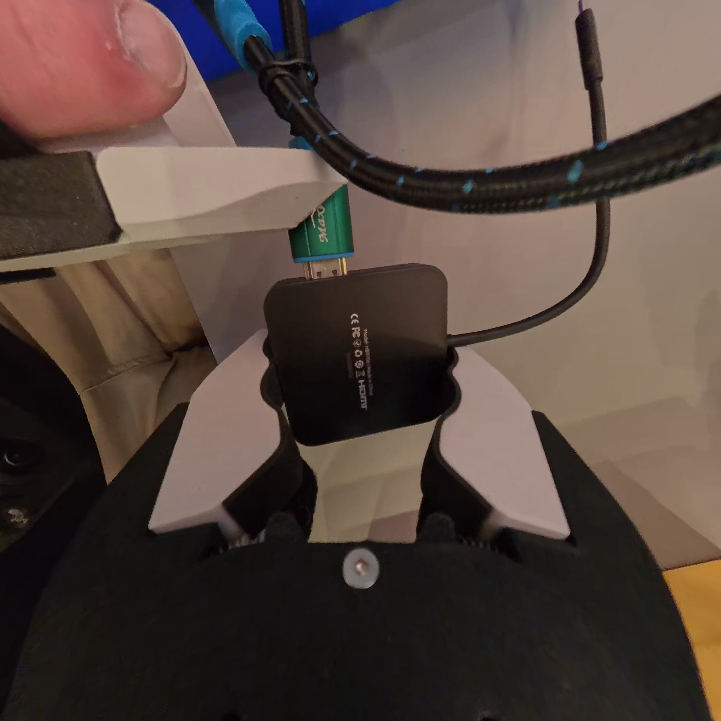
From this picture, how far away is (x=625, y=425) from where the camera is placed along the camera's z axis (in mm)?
207

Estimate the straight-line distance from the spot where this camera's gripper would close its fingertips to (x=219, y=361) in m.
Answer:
0.125

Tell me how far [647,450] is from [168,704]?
0.281 meters

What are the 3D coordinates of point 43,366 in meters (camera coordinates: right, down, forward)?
(-0.228, 0.004, 0.218)

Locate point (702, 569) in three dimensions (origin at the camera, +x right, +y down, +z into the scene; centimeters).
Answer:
(24.3, 14.9, 21.5)

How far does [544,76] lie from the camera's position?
17.6 centimetres

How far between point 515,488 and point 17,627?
0.284 meters

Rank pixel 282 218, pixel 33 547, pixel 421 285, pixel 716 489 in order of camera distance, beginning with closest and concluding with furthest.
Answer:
pixel 282 218, pixel 421 285, pixel 33 547, pixel 716 489

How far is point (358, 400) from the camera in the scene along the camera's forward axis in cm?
11.1

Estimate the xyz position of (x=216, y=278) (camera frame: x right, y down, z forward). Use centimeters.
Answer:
(-9.9, -5.6, 20.8)

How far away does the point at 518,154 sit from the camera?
0.604 ft

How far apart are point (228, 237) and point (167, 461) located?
6.91 inches

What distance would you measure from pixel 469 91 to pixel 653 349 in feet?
0.652

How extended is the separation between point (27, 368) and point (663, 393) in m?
0.434

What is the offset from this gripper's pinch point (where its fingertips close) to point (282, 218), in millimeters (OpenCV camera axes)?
(-21, -27, -63)

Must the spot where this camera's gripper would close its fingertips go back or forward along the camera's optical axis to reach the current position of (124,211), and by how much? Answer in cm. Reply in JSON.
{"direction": "back", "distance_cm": 8.6}

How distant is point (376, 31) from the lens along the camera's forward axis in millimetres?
178

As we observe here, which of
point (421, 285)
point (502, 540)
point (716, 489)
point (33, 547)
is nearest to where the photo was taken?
point (502, 540)

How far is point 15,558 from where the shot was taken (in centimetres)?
17.4

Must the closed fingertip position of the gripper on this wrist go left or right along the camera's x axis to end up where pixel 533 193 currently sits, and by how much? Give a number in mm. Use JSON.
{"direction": "right", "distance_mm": 23}

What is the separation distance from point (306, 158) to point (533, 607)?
3.86 inches

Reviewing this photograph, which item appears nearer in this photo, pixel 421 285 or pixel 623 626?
pixel 623 626

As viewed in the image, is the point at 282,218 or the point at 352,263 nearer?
the point at 282,218

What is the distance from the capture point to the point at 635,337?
19.7 cm

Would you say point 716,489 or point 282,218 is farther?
point 716,489

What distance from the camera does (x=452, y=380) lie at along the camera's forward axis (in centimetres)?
9.8

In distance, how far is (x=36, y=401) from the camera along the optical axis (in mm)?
205
